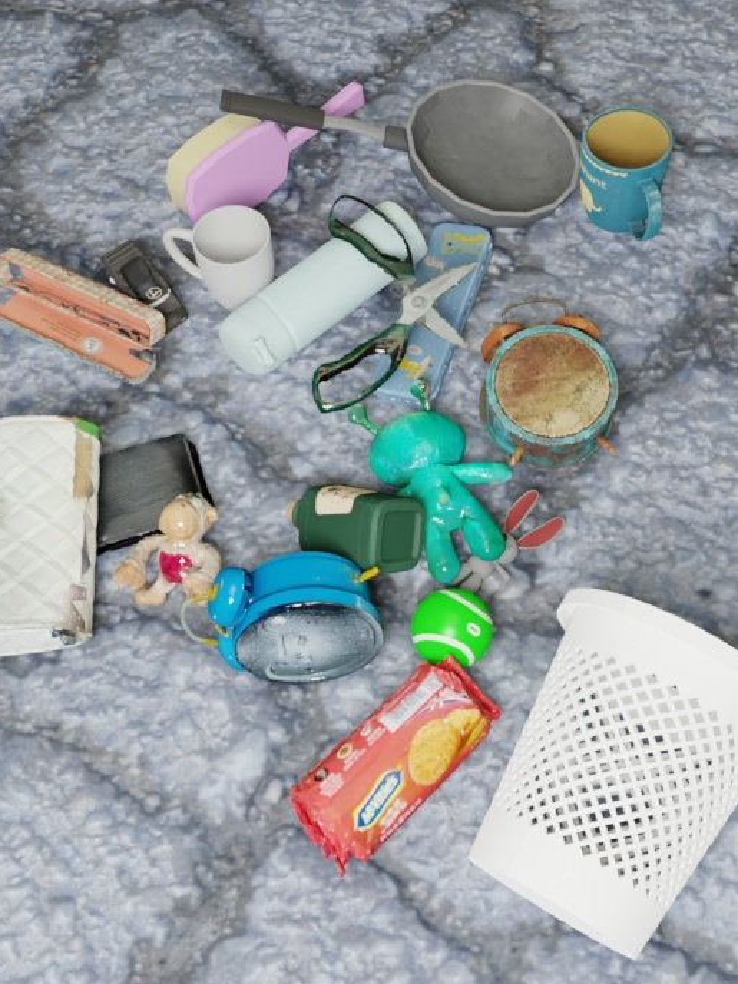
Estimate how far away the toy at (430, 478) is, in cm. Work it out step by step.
Edges: (353, 407), (453, 582)
Real span ~ 17.2 cm
Apparent span = sqrt((453 - 353)**2 + (582 - 407)**2) = 202 px
Focal length ~ 1310 px
Distance = focal length * real span / apparent span = 1310 * 17.2 / 202 = 111.5 cm
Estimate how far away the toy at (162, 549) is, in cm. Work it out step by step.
Edges: (216, 508), (140, 606)
Real span ~ 10.2 cm
Apparent span = sqrt((216 - 140)**2 + (606 - 508)**2) = 124 px
Distance = focal length * real span / apparent span = 1310 * 10.2 / 124 = 107.8 cm
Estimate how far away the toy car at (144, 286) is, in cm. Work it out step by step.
Edges: (109, 250), (178, 325)
Real span ~ 9.6 cm
Apparent span = sqrt((178 - 109)**2 + (325 - 250)**2) = 102 px
Distance = focal length * real span / apparent span = 1310 * 9.6 / 102 = 123.3 cm
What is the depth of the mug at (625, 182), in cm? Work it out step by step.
Edges: (633, 108), (634, 238)
Real span ~ 12.6 cm
Apparent span = sqrt((634 - 633)**2 + (238 - 108)**2) = 130 px
Distance = focal length * real span / apparent span = 1310 * 12.6 / 130 = 127.0 cm
